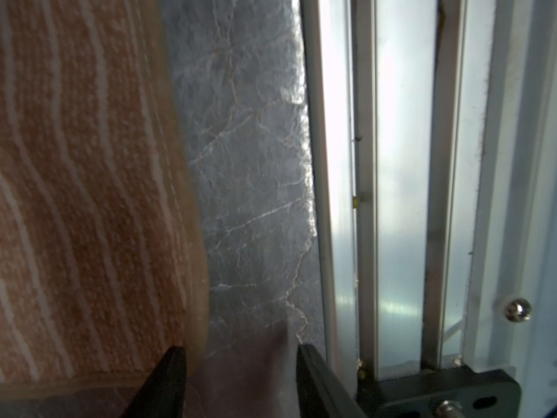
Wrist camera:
Operator: To get the tool pointing straight at the cloth located at column 14, row 183, which way do I go and by how much?
Robot: left: 7.6 cm, then up: 5.7 cm
Operator: Along the gripper's pointing direction, how far is the fingertip plane from the cloth located at column 14, row 183?
Robot: 1.8 cm
